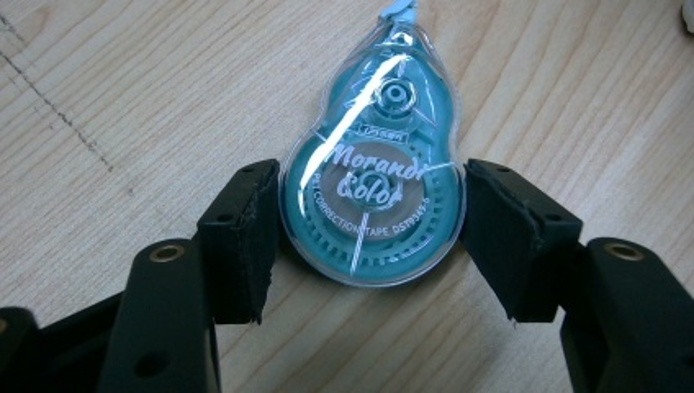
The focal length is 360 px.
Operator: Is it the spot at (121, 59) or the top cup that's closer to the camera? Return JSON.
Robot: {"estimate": null}
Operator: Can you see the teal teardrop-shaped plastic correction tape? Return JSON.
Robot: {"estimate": true}
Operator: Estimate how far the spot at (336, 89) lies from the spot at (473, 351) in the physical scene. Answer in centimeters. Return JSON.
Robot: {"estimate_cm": 8.0}
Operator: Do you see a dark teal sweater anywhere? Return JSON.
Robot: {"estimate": false}
